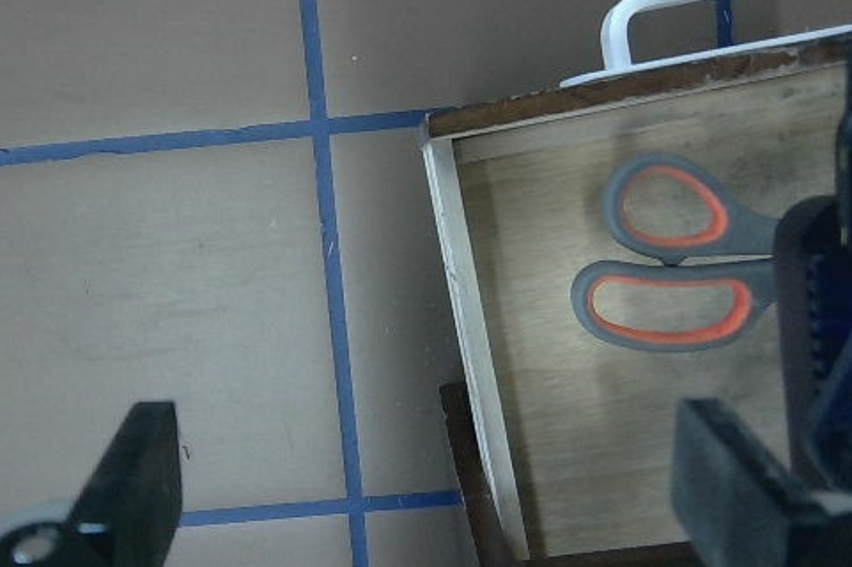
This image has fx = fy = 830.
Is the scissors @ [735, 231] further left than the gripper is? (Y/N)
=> N.
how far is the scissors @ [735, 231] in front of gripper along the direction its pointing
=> ~21.8 cm.
